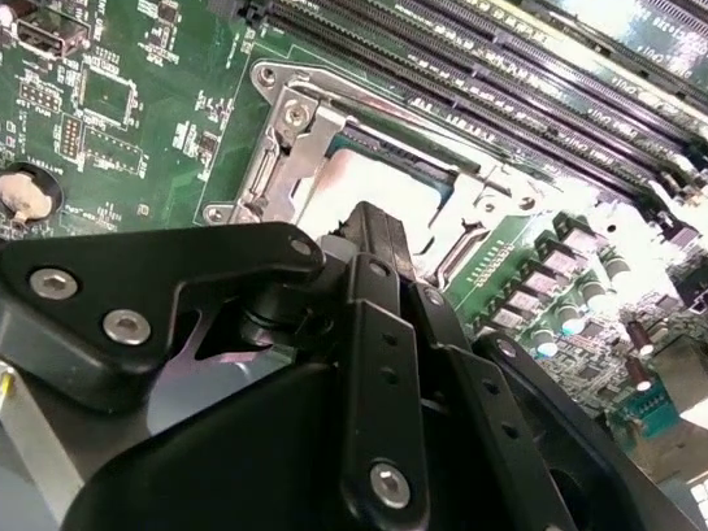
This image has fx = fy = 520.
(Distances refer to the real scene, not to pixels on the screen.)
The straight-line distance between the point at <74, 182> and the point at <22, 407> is 137 millimetres.
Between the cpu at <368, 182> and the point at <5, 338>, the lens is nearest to the point at <5, 338>.
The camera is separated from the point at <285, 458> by 70 millimetres.
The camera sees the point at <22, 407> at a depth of 70 millimetres.
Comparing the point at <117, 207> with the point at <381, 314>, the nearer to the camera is the point at <381, 314>.
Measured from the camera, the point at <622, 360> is 220 millimetres away.
